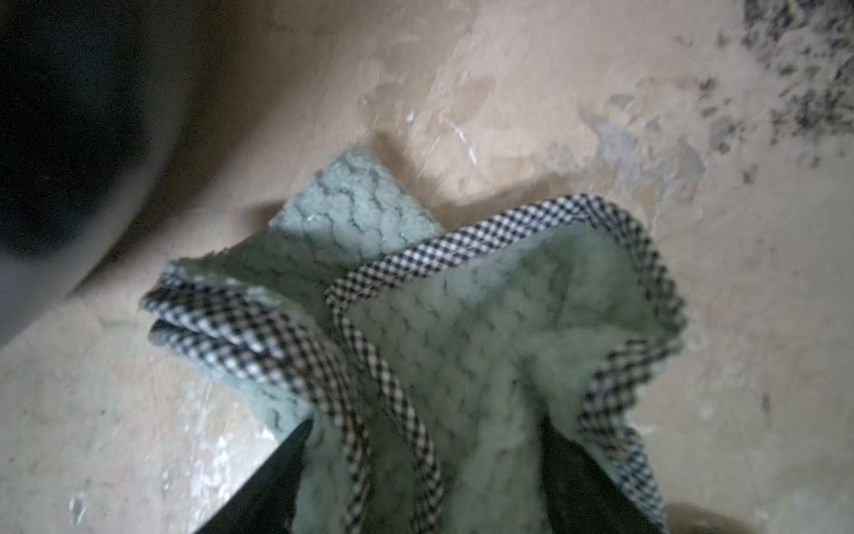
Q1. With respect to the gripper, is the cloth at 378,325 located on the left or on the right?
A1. left

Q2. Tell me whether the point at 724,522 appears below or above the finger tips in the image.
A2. below

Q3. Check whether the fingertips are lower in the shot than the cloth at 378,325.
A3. yes

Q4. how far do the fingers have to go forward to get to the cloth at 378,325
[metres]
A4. 0.014

